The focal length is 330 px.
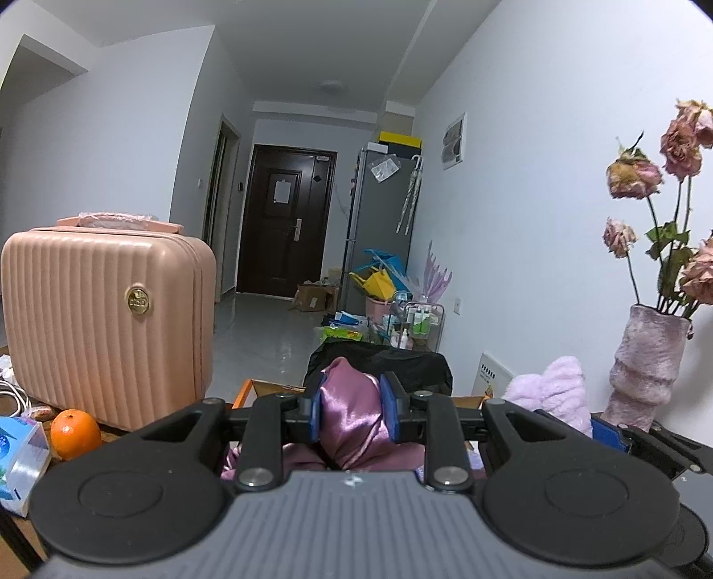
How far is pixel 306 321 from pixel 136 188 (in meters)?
2.289

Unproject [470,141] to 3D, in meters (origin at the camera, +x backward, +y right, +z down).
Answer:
(-1.778, 0.695, -0.947)

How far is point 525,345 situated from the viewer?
3.699ft

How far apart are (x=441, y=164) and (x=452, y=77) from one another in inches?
29.39

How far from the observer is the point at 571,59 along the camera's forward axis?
790 mm

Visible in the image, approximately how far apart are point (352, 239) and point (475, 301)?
1.525 m

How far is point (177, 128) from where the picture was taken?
2096 millimetres

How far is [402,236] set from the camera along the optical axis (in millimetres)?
2928

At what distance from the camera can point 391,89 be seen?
297.9cm

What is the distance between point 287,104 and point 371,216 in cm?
241.3

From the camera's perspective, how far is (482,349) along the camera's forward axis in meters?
1.457

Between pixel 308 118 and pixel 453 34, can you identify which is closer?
pixel 453 34

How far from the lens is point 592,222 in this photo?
81.0 centimetres

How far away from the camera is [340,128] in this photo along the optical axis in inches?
167.27

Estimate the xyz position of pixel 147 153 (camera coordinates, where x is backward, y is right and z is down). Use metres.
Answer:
(-2.098, -1.655, -1.155)

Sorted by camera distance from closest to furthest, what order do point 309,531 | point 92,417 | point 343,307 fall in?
point 309,531 < point 92,417 < point 343,307

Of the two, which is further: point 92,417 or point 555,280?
point 555,280

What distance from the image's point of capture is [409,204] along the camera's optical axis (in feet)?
9.420

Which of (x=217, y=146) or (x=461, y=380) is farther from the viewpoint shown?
(x=217, y=146)

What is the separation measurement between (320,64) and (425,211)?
1928 mm

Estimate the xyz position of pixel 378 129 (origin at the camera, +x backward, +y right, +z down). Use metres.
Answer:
(-3.722, 0.277, -2.073)

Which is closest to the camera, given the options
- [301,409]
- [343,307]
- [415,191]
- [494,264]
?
[301,409]

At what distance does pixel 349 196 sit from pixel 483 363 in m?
3.620
